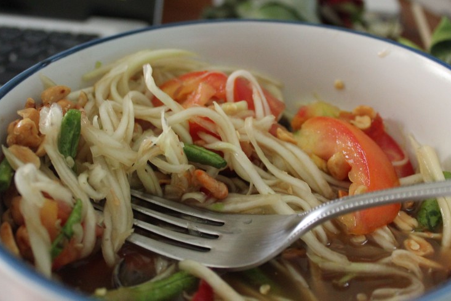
Input: The wooden stick at x=421, y=24 is how far from the camera, in inches? Tell me briefly.
Output: Approximately 17.8in.
Input: So how far away from us is the green bean at x=154, y=288 in this picture, in inches? Tell me briefly.
Output: Roughly 9.5in.
Input: Length of the straight line joining the wooden stick at x=421, y=24 and the green bean at x=154, y=288, in inches? Answer in a sentence.
Output: It's about 11.1in.
